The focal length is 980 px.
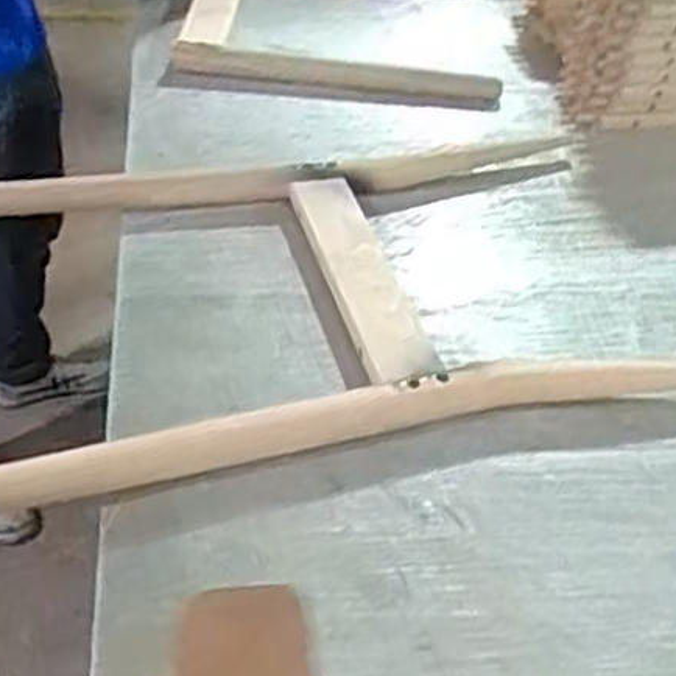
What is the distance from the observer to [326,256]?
97.3 cm

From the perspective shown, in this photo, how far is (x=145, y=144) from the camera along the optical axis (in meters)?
1.148

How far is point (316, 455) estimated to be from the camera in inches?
29.67

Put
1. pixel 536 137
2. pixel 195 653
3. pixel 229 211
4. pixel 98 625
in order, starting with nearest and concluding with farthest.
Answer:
pixel 195 653
pixel 98 625
pixel 229 211
pixel 536 137

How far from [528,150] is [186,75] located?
453mm

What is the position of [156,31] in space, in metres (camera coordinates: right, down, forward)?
(-0.262, -0.444, 1.426)

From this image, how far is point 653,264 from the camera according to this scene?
101.1cm

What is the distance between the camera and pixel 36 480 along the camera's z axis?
0.682 m

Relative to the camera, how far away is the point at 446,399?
78.1cm

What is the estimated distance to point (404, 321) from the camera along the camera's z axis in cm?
84.9

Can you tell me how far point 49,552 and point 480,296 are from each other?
100.1 cm

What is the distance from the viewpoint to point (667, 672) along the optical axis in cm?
61.5

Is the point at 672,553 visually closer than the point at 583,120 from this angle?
Yes

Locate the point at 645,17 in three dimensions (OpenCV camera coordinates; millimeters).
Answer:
(368, -383, 1153)

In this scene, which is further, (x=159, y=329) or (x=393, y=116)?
(x=393, y=116)

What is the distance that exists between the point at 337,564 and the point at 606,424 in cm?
26.2

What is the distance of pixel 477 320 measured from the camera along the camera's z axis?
0.911 metres

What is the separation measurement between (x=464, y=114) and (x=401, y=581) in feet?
2.383

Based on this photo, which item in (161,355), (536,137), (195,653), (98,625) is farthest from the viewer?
(536,137)

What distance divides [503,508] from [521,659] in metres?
0.128

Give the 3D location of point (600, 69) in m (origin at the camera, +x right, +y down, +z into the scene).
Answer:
(0.331, -0.339, 1.217)

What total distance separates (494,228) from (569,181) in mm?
156

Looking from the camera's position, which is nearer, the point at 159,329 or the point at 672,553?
the point at 672,553
